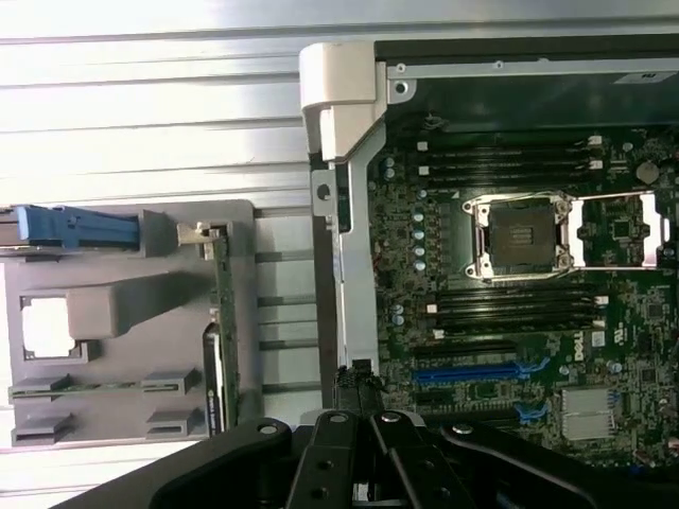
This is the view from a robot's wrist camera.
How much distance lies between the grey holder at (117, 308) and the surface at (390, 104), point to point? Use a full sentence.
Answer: The distance separating the grey holder at (117, 308) and the surface at (390, 104) is roughly 18.4cm.
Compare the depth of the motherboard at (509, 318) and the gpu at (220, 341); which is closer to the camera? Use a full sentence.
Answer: Of the motherboard at (509, 318) and the gpu at (220, 341), the shallower in depth is the gpu.
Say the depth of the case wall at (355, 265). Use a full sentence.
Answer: The distance between the lens and the case wall at (355, 265) is 21.5cm.
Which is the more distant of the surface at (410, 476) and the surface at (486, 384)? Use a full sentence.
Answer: Of the surface at (410, 476) and the surface at (486, 384), the one sitting further away is the surface at (486, 384).
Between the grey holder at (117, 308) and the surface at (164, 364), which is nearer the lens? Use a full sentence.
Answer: For the surface at (164, 364) versus the grey holder at (117, 308), closer to the camera is the grey holder at (117, 308).
